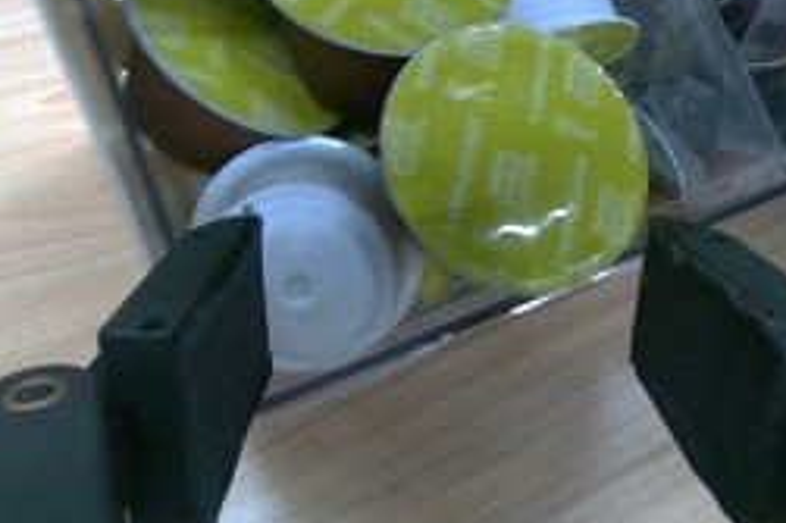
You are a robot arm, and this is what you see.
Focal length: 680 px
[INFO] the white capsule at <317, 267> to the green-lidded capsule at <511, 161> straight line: 1.6 inches
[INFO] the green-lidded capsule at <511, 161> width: 2.1 inches
